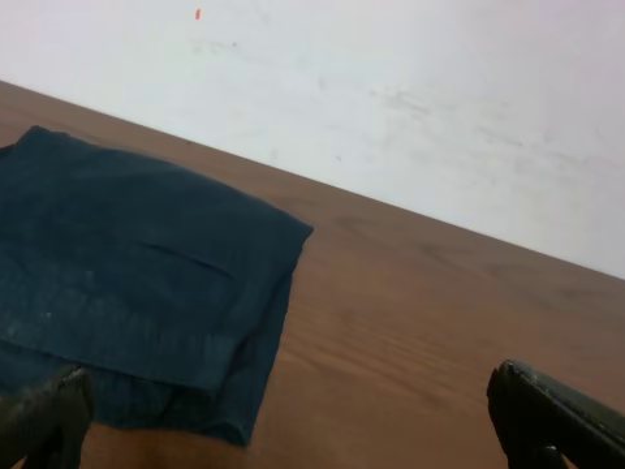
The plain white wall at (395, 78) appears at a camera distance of 52.4 cm.
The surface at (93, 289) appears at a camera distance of 26.1 cm.
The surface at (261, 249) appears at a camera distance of 34.9 cm.
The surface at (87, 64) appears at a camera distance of 53.1 cm.
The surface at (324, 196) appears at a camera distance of 56.8 cm.
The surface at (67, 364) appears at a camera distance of 23.0 cm.
